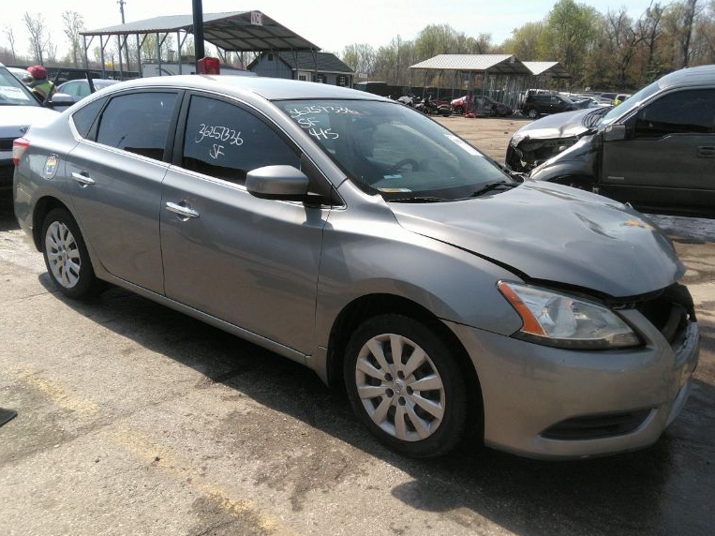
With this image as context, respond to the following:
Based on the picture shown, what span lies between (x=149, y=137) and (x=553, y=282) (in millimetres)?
2773

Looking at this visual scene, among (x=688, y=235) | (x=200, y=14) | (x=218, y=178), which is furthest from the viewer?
(x=200, y=14)

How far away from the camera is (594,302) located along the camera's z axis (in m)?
2.39

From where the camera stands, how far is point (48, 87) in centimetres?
1149

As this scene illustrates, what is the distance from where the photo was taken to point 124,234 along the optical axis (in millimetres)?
3936

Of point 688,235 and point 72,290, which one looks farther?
point 688,235

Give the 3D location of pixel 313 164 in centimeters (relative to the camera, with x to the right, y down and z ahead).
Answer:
(-22, -53, 306)

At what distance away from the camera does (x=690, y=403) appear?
3.45 m

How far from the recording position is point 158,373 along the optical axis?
364cm

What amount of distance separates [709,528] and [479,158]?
2.39 metres

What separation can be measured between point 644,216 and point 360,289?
1901mm

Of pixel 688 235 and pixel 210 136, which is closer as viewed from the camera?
pixel 210 136

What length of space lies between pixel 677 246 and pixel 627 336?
16.8ft

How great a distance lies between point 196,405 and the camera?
328 centimetres

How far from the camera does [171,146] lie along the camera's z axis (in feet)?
12.3

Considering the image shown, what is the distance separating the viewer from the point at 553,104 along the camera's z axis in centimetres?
3957

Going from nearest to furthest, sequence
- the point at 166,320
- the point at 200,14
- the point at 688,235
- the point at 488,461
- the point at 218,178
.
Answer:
the point at 488,461, the point at 218,178, the point at 166,320, the point at 688,235, the point at 200,14

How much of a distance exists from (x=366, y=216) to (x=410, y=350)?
0.66m

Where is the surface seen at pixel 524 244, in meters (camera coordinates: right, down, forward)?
(0.72, -0.10, 2.57)

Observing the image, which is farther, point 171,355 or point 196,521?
point 171,355

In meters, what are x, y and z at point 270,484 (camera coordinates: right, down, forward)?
(-0.38, 0.95, 2.63)

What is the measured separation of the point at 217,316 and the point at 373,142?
1.34 meters

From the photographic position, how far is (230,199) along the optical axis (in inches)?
130
